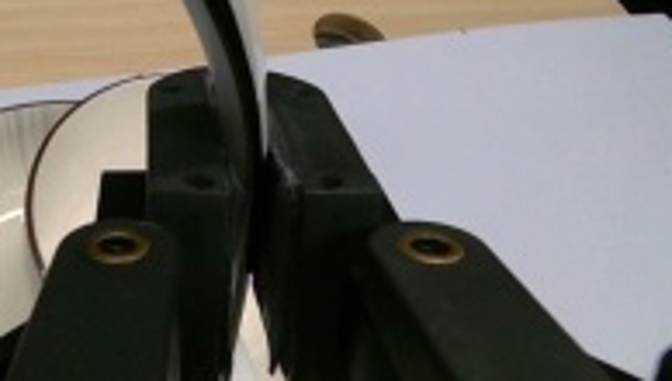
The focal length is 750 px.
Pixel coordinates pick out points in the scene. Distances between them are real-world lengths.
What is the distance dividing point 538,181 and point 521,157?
0.050 feet

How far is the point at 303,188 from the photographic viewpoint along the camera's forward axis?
0.08m

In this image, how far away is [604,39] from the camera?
0.52 metres

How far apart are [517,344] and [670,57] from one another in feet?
1.73

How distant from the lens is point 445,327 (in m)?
0.07

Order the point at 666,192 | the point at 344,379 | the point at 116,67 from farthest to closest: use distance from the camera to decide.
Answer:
the point at 666,192 → the point at 116,67 → the point at 344,379

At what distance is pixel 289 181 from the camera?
87 millimetres

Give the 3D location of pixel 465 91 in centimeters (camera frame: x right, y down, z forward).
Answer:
(6.8, -5.5, 43.3)

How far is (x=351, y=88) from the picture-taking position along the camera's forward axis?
1.294ft

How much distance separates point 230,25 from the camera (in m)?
0.09

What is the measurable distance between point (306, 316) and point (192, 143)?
0.03 meters

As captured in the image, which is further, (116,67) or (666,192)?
(666,192)

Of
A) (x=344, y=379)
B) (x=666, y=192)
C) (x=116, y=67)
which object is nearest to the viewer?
(x=344, y=379)

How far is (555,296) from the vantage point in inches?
15.01

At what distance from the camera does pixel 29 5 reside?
14.33 inches

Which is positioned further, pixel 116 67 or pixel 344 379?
pixel 116 67

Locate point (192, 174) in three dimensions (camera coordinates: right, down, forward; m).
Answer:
(-0.017, -0.002, 0.086)

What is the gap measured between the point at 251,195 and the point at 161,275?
2.6 centimetres

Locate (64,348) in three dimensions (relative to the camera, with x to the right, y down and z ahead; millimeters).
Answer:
(-22, 13, 58)

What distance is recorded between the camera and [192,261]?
8.3cm

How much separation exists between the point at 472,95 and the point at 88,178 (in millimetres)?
260

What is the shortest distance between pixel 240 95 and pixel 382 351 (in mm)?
33
